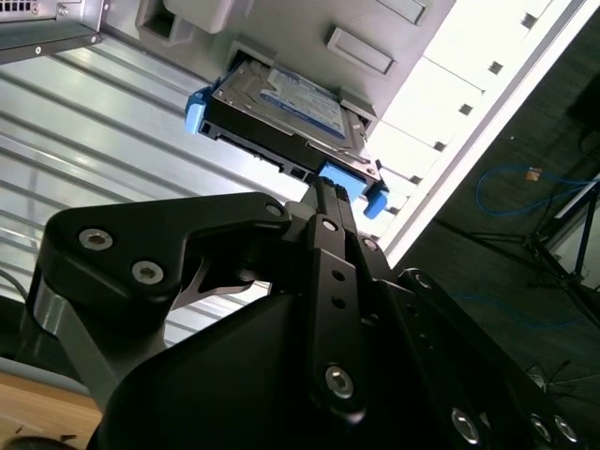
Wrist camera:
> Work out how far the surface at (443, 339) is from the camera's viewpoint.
~4.1 in
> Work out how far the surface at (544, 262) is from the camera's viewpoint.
~46.4 in
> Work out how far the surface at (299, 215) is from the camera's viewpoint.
~5.2 in
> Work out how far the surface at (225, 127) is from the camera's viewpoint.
~7.6 in
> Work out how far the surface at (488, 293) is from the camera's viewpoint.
~57.2 in
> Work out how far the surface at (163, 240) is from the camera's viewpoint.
~3.3 in
